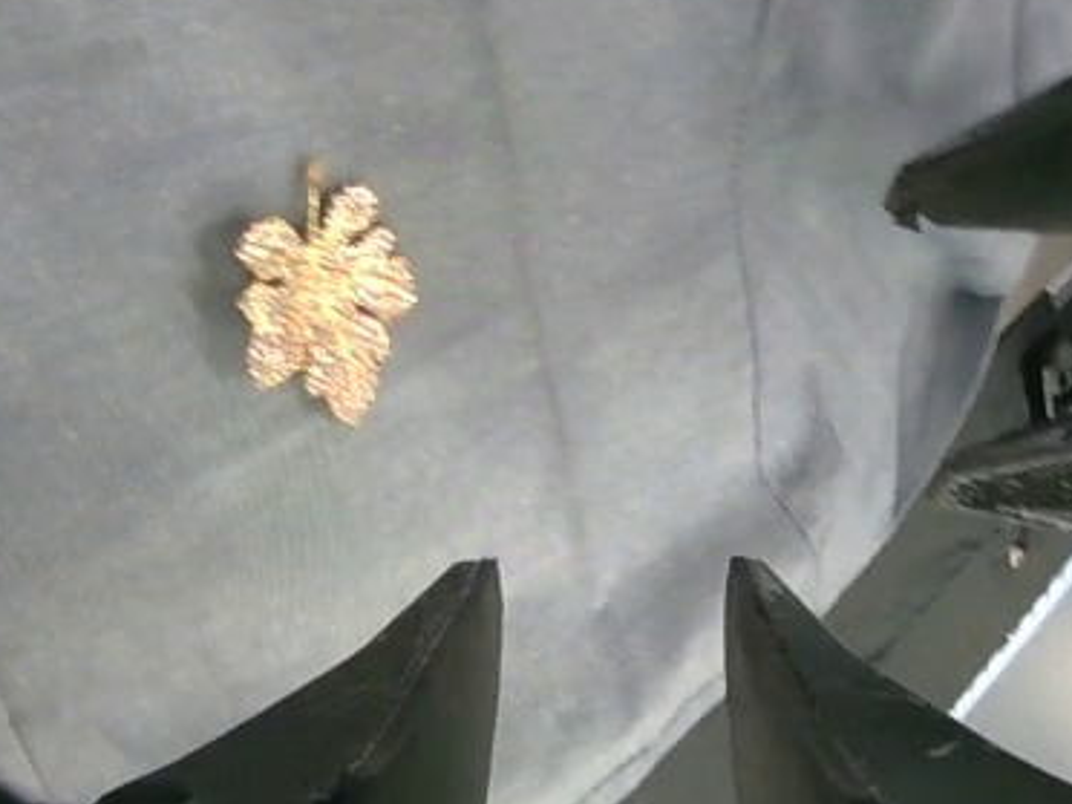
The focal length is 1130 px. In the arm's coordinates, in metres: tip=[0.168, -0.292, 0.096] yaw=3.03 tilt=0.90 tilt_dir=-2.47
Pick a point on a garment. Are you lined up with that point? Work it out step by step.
Garment: pixel (24, 15)
Spot straight below the gripper: (318, 456)
Offset right in the picture ≈ -0.042 m
Offset up in the picture ≈ 0.075 m
Picture right, in the arm's axes = (cos(yaw), sin(yaw)) = (cos(3.03), sin(3.03)) = (-0.994, 0.111)
Picture up, in the arm's axes = (-sin(yaw), cos(yaw)) = (-0.111, -0.994)
Move = offset right × picture right + offset up × picture up = -0.042 × (-0.994, 0.111) + 0.075 × (-0.111, -0.994) = (0.033, -0.079) m
Target = tip + move = (0.168, -0.292) + (0.033, -0.079) = (0.201, -0.371) m
Length of the move = √(0.033² + (-0.079)²) = 0.086 m
Lined up (within 0.02 m)? 0.086 ≥ 0.02, so no
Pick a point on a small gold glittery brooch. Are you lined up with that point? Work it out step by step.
Small gold glittery brooch: pixel (332, 283)
Spot straight below the gripper: (318, 456)
Offset right in the picture ≈ 0.004 m
Offset up in the picture ≈ 0.032 m
Picture right, in the arm's axes = (cos(yaw), sin(yaw)) = (cos(3.03), sin(3.03)) = (-0.994, 0.111)
Picture up, in the arm's axes = (-sin(yaw), cos(yaw)) = (-0.111, -0.994)
Move = offset right × picture right + offset up × picture up = 0.004 × (-0.994, 0.111) + 0.032 × (-0.111, -0.994) = (-0.008, -0.031) m
Target = tip + move = (0.168, -0.292) + (-0.008, -0.031) = (0.160, -0.323) m
Length of the move = √((-0.008)² + (-0.031)²) = 0.032 m
Lined up (within 0.02 m)? 0.032 ≥ 0.02, so no
